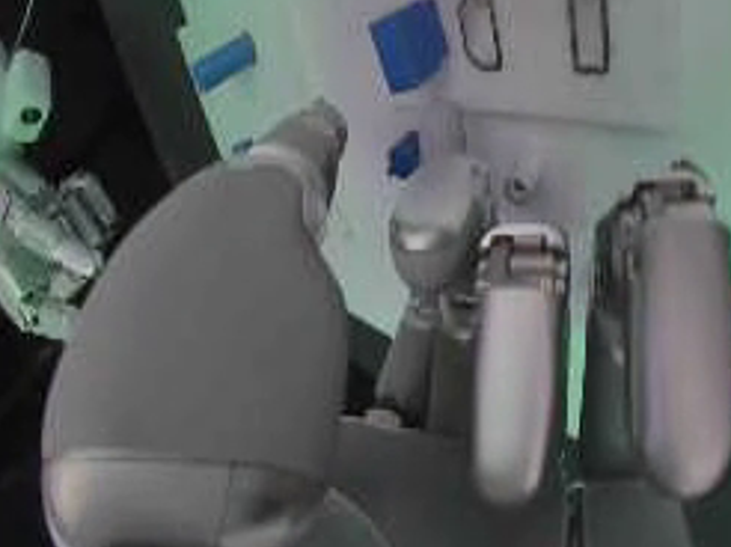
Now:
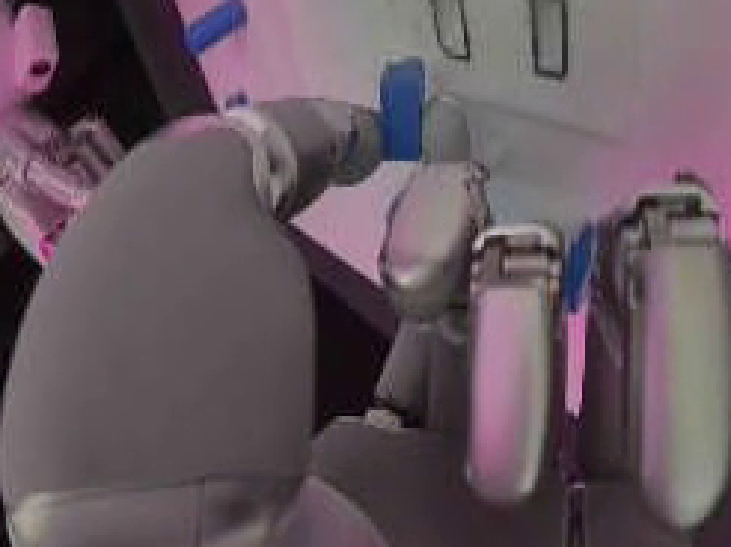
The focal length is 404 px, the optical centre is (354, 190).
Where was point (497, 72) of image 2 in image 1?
[533, 76]
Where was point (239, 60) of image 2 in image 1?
[246, 101]
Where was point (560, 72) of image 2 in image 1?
[601, 67]
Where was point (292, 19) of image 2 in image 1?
[306, 51]
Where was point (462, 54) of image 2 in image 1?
[492, 63]
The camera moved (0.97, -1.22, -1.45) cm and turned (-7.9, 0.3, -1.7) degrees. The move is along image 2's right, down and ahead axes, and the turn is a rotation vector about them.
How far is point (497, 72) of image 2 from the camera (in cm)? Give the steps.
Match in image 1: (533, 76)
Lens distortion: too large to triangulate
Estimated depth ≈ 13.4 cm
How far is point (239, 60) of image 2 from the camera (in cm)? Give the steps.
Match in image 1: (246, 101)
Lens distortion: too large to triangulate
Estimated depth ≈ 27.8 cm
